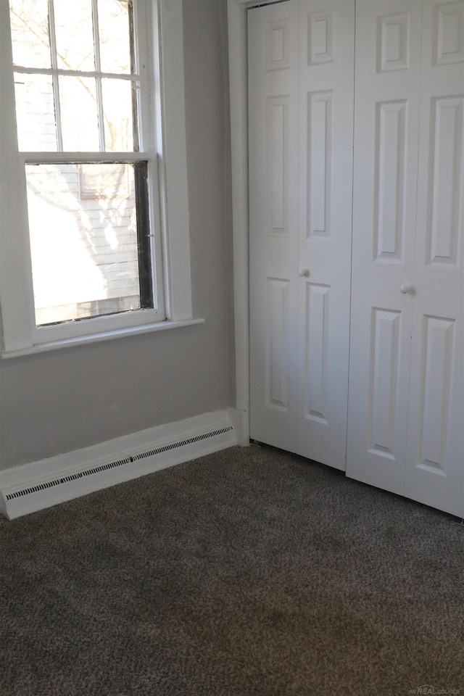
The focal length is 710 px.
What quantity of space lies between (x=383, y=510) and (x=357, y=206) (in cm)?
122

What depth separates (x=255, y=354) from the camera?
3.46 meters

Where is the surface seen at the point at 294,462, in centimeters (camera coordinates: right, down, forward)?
(29, 53, 333)

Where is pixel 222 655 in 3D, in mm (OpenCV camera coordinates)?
(-28, 879, 2045)

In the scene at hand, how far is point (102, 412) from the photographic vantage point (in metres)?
3.12

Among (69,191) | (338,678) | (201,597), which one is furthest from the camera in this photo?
(69,191)

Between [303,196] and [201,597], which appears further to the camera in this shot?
[303,196]

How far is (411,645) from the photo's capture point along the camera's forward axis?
2.08 meters

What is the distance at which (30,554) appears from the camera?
257 centimetres

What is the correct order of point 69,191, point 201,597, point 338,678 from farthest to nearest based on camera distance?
point 69,191 > point 201,597 > point 338,678

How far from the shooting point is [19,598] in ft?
7.62

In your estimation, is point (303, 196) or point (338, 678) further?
point (303, 196)

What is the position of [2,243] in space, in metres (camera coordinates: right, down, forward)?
(-0.87, -0.40, 2.72)

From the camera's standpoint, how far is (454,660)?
201 cm

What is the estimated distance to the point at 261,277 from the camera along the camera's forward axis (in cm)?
334

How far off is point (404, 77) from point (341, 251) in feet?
2.32

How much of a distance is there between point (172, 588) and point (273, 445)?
121 cm

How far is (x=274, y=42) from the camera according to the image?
10.0ft

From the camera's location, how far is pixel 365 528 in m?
2.72

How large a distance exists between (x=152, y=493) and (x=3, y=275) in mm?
1093

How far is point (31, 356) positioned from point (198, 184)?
1092 millimetres

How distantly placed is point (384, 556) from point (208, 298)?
147cm

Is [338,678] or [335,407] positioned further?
[335,407]
